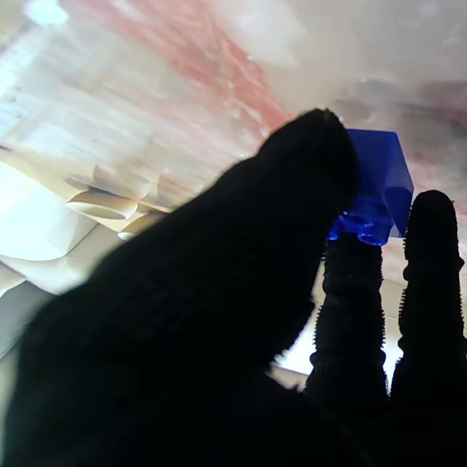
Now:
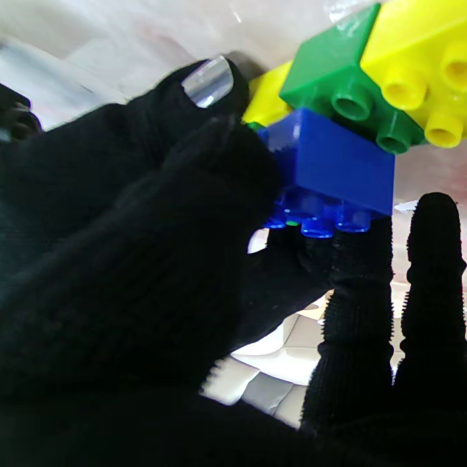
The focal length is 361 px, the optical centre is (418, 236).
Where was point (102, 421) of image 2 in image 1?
on the gripper
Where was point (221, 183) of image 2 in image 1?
on the gripper
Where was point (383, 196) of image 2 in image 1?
moved
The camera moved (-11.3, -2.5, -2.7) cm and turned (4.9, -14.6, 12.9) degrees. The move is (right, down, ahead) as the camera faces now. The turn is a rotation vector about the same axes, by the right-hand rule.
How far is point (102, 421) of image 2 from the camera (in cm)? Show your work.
In image 1: it moves with the camera, so can't triangulate
Depth: about 4.5 cm
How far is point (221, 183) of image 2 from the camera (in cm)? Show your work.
In image 1: it moves with the camera, so can't triangulate
Depth: about 6.9 cm
